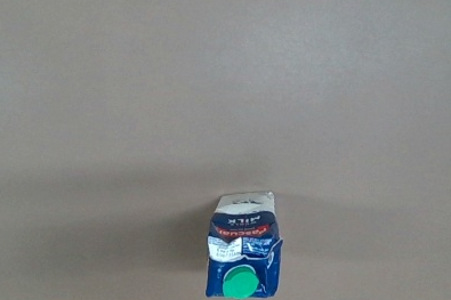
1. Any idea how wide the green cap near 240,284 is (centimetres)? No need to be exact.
3
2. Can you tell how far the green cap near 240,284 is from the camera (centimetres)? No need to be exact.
42
